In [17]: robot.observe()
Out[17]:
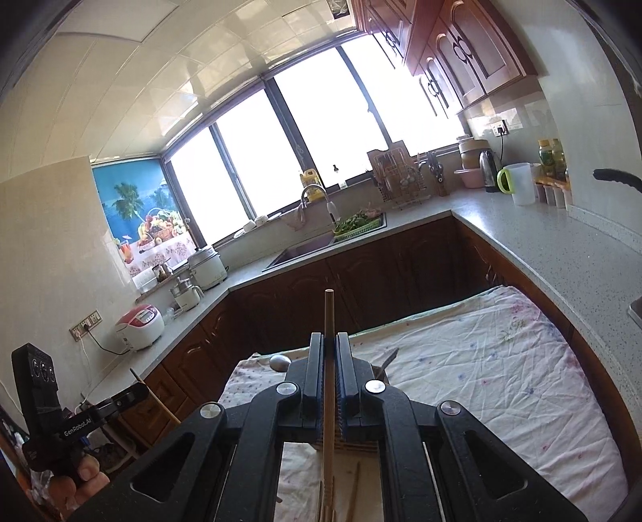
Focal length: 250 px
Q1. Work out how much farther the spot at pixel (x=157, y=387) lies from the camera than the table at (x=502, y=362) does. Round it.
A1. Relative to the camera, the spot at pixel (x=157, y=387) is deeper than the table at (x=502, y=362) by 54 cm.

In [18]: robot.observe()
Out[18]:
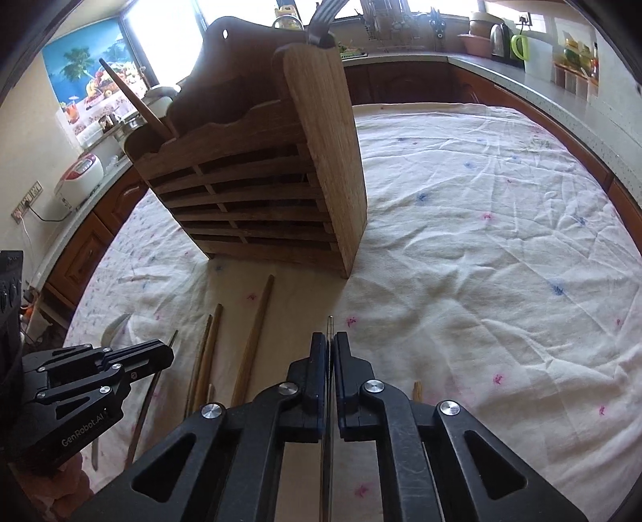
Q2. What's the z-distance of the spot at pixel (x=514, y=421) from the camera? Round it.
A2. The distance from the camera to the spot at pixel (x=514, y=421) comes out to 8 cm.

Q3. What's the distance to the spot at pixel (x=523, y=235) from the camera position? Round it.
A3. The image puts the spot at pixel (x=523, y=235) at a depth of 14 cm.

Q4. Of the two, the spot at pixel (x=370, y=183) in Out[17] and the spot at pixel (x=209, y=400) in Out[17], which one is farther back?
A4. Of the spot at pixel (x=370, y=183) in Out[17] and the spot at pixel (x=209, y=400) in Out[17], the more remote from the camera is the spot at pixel (x=370, y=183) in Out[17].

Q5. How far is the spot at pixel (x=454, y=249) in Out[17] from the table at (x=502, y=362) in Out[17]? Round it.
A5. The direct distance between the spot at pixel (x=454, y=249) in Out[17] and the table at (x=502, y=362) in Out[17] works out to 94 cm.

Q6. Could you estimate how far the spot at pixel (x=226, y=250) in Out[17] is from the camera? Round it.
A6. The range from the camera to the spot at pixel (x=226, y=250) in Out[17] is 212 cm.

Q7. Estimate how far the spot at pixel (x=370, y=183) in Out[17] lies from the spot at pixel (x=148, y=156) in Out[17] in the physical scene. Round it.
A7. The distance separating the spot at pixel (x=148, y=156) in Out[17] and the spot at pixel (x=370, y=183) in Out[17] is roughly 218 cm.

